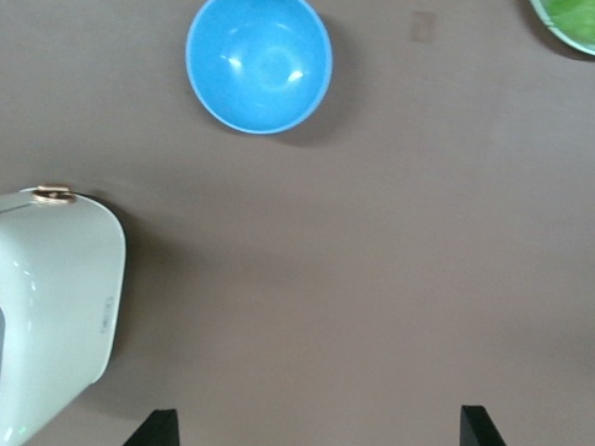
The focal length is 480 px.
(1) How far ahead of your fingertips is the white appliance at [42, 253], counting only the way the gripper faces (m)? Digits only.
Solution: 0.24
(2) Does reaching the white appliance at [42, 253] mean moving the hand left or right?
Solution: left
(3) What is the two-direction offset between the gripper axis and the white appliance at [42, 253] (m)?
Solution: 0.25 to the left, then 0.03 up
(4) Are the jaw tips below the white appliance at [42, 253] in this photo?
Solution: yes
